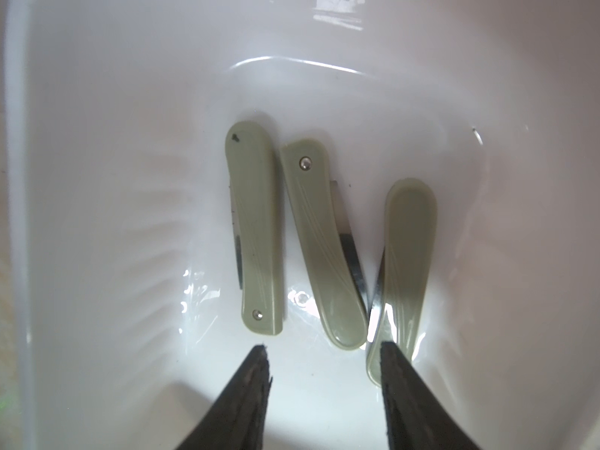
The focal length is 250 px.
Q: Robot, how far are your fingertips from the white storage box at (114, 155)? Roughly is fine.
A: 11 cm
